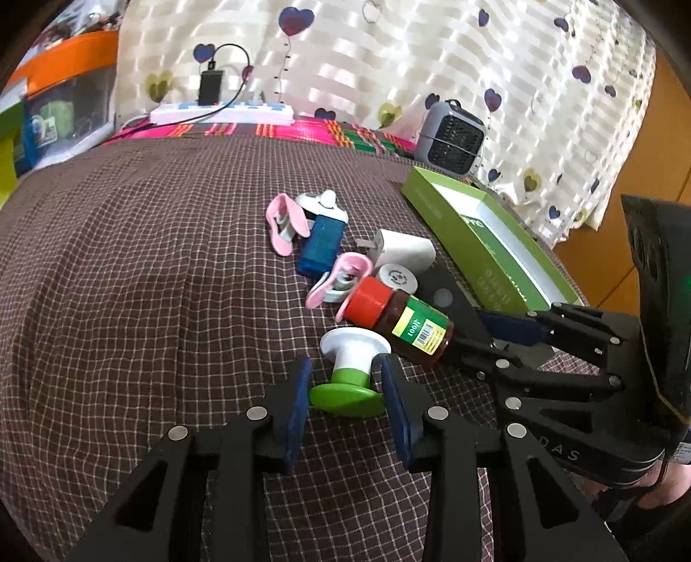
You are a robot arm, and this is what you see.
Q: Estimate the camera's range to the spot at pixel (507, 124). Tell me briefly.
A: The spot at pixel (507, 124) is at a depth of 48.9 cm.
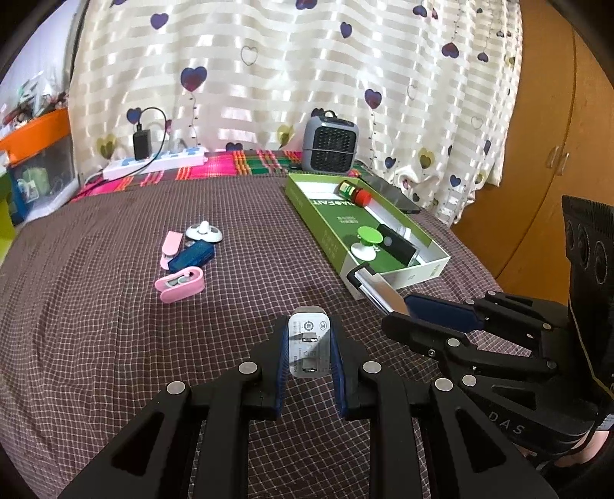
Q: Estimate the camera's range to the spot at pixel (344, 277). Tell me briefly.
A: The spot at pixel (344, 277) is at a depth of 24.6 cm.
